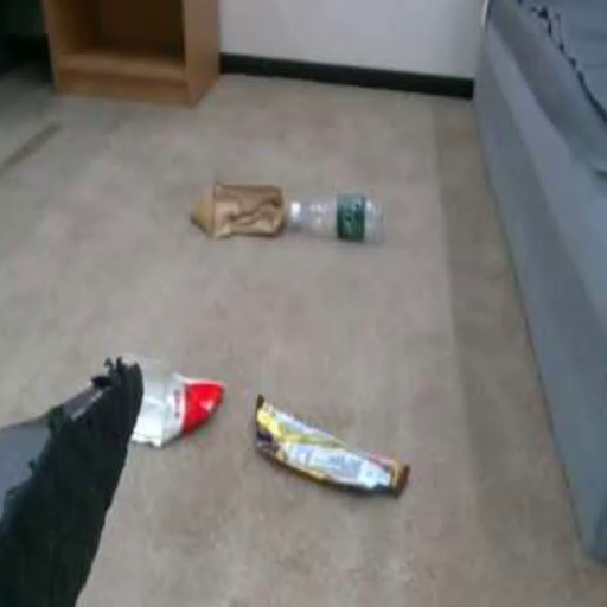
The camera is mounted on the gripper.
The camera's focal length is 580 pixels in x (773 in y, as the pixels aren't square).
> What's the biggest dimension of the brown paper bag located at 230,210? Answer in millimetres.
It's about 182 mm long.
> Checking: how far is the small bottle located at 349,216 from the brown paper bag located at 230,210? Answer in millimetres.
Around 228 mm.
